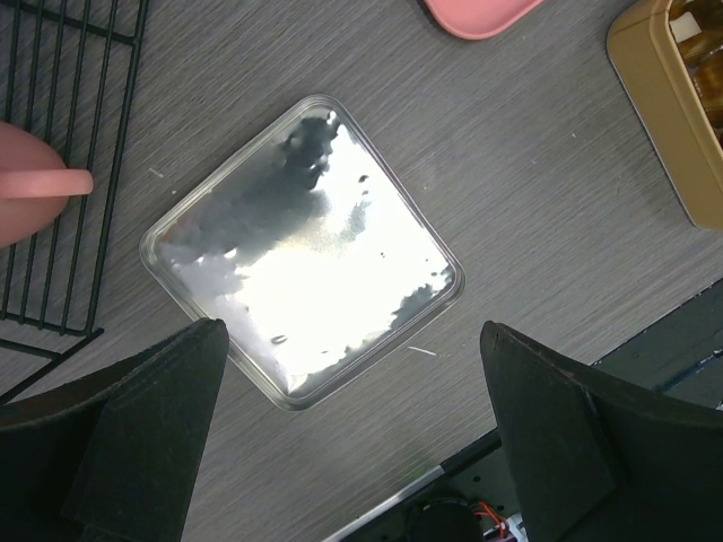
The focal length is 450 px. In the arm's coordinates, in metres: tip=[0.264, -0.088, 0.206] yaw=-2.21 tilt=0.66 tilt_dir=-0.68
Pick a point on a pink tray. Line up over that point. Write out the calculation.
Pink tray: pixel (470, 19)
Spot straight below the gripper: (346, 242)
Error right in the picture ≈ 0.085 m
Error up in the picture ≈ 0.153 m
Picture right, in the arm's axes = (cos(yaw), sin(yaw)) = (cos(-2.21), sin(-2.21)) = (-0.597, -0.803)
Picture up, in the arm's axes = (-sin(yaw), cos(yaw)) = (0.803, -0.597)
Move = error right × picture right + error up × picture up = 0.085 × (-0.597, -0.803) + 0.153 × (0.803, -0.597) = (0.072, -0.160) m
Target = tip + move = (0.264, -0.088) + (0.072, -0.160) = (0.336, -0.248) m
Length of the move = √(0.072² + (-0.160)²) = 0.175 m
Already lined up (within 0.02 m)? 0.175 ≥ 0.02, so no
